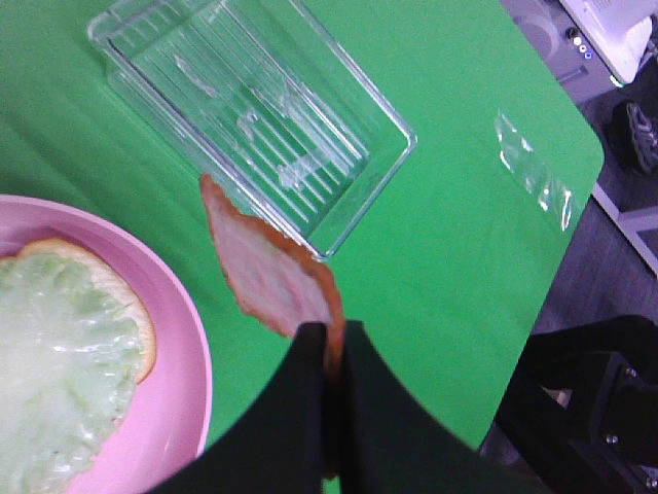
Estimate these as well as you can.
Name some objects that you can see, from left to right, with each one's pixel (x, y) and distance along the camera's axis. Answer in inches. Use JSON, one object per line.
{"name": "bread slice", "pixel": [104, 277], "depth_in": 10.9}
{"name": "pink plate", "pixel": [166, 426], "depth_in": 11.3}
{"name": "clear plastic tray", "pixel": [257, 96], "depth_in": 14.8}
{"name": "clear plastic wrapper", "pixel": [555, 199], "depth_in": 21.1}

